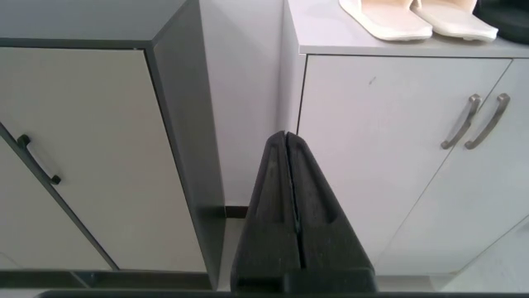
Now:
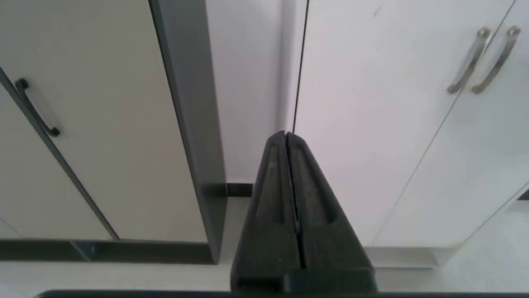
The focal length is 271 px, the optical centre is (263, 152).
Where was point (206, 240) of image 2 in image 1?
[205, 270]
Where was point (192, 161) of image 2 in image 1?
[191, 203]
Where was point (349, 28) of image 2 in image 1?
[344, 93]
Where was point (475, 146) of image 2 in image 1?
[469, 192]
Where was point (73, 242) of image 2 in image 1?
[72, 272]
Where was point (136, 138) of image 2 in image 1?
[136, 184]
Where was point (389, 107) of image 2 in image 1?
[384, 159]
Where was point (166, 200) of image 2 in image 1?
[165, 237]
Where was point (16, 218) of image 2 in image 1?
[16, 251]
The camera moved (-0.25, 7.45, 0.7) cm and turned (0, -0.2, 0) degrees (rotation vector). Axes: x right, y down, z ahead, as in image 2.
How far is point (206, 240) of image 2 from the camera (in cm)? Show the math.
Same point in image 1: (205, 270)
Lens distortion: small
Without the rotation = (205, 270) rotated by (0, 0.2, 0) degrees = (206, 270)
Shift in y = 270 - 240 = 30 px
Pixels from centre = 270 - 152 = 118 px
Depth = (focal length * move down - pixels from centre * move ahead) / shift = (271 * 7.45 - 118 * 0.7) / 30 = (2018.95 - 82.6) / 30 = 1936.35 / 30 = 64.5 cm
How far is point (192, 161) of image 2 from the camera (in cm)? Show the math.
Same point in image 1: (191, 203)
Lens distortion: small
Without the rotation = (191, 203) rotated by (0, 0.2, 0) degrees = (192, 203)
Shift in y = 203 - 161 = 42 px
Pixels from centre = 203 - 152 = 51 px
Depth = (focal length * move down - pixels from centre * move ahead) / shift = (271 * 7.45 - 51 * 0.7) / 42 = (2018.95 - 35.7) / 42 = 1983.25 / 42 = 47.2 cm
